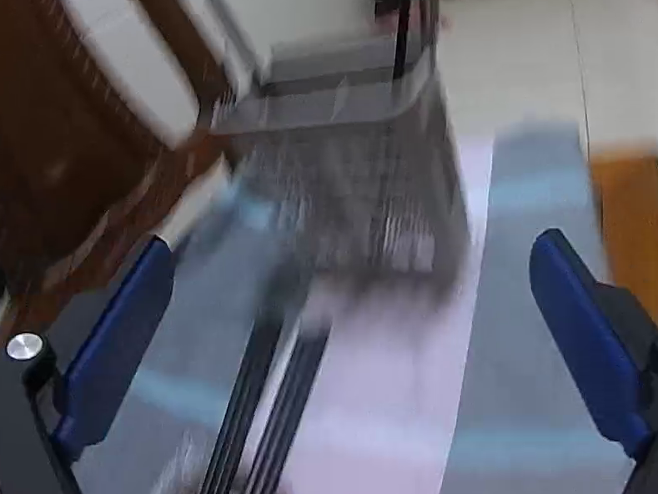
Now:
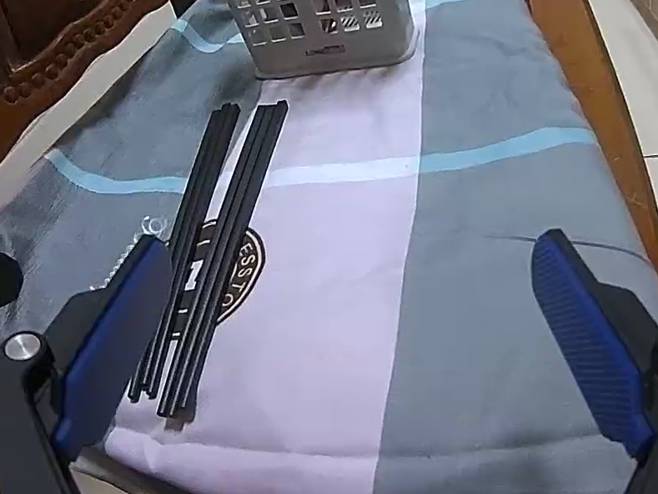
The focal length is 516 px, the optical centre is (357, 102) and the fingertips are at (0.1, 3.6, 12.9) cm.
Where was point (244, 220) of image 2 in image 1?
[277, 470]
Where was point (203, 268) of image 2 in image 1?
out of view
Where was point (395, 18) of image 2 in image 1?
[450, 243]
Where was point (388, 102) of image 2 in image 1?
[434, 346]
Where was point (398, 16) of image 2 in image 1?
[451, 246]
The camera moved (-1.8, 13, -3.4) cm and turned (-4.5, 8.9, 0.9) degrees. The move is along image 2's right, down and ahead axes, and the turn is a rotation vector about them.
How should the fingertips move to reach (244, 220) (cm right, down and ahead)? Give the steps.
Same point in image 1: (277, 470)
Lens distortion: too large to triangulate
Depth ≈ 28.0 cm
Right of the camera ≈ -6.3 cm
Down from the camera ≈ 6.7 cm
Offset = (right, down, depth) - fingertips = (-6.3, 6.7, 28.0) - (0.1, 3.6, 12.9) = (-6.4, 3.1, 15.1) cm
If I closed now, would that point be between the fingertips? no
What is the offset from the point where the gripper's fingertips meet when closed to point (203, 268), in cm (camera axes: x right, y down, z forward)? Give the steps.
Same point in image 1: out of view, so can't triangulate
Depth ≈ 25.4 cm
Right of the camera ≈ -8.1 cm
Down from the camera ≈ 8.8 cm
Offset = (right, down, depth) - fingertips = (-8.1, 8.8, 25.4) - (0.1, 3.6, 12.9) = (-8.2, 5.2, 12.5) cm
If I closed now, would that point be between the fingertips? no
